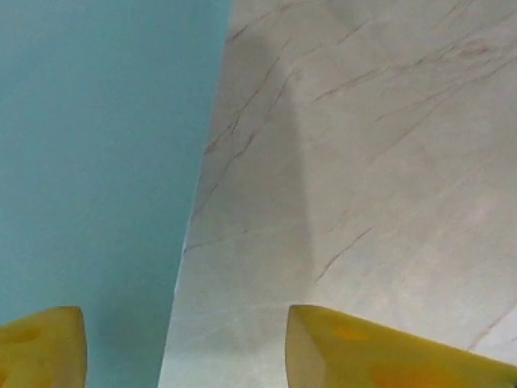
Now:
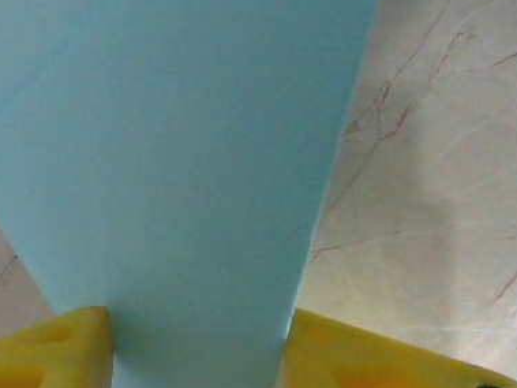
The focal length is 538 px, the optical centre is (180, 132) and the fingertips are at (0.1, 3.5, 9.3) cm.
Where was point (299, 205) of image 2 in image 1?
[180, 213]
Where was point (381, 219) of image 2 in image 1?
[234, 221]
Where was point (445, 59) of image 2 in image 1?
[280, 94]
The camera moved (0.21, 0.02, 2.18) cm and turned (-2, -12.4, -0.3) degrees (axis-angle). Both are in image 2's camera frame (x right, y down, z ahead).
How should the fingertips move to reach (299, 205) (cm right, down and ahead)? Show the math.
Match in image 1: (180, 213)
Lens distortion: small
Without the rotation = (180, 213) rotated by (2, 12.4, 0.3) degrees = (298, 196)
Disparity in y = 196 − 205 = -9 px, too small to triangulate
Depth ≈ 9.9 cm
Right of the camera = (x − centre x) × depth ÷ focal length = (299 − 180) × 9.9 ÷ 538 = 2.2 cm
Down from the camera = (y − centre y) × depth ÷ focal length = (205 − 132) × 9.9 ÷ 538 = 1.3 cm
From the fingertips = (right, down, depth) − fingertips = (2.2, 1.3, 9.9) − (0.1, 3.5, 9.3) = (2.1, -2.2, 0.6) cm
Between the fingers? maybe
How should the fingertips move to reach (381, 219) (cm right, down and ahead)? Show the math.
Match in image 1: (234, 221)
Lens distortion: small
Without the rotation = (234, 221) rotated by (2, 12.4, 0.3) degrees = (355, 206)
Disparity in x = 355 − 381 = -26 px
Pixels from centre = 355 − 180 = 175 px
Depth = (focal length × move right − pixels from centre × move ahead) ÷ disparity = (538 × 0.21 − 175 × 2.18) ÷ (-26) = (112.98 − 381.5) ÷ (-26) = -268.52 ÷ (-26) = 10.3 cm
Right of the camera = (x − centre x) × depth ÷ focal length = (381 − 180) × 10.3 ÷ 538 = 3.8 cm
Down from the camera = (y − centre y) × depth ÷ focal length = (219 − 132) × 10.3 ÷ 538 = 1.7 cm
From the fingertips = (right, down, depth) − fingertips = (3.8, 1.7, 10.3) − (0.1, 3.5, 9.3) = (3.7, -1.8, 1.0) cm
Between the fingers? no
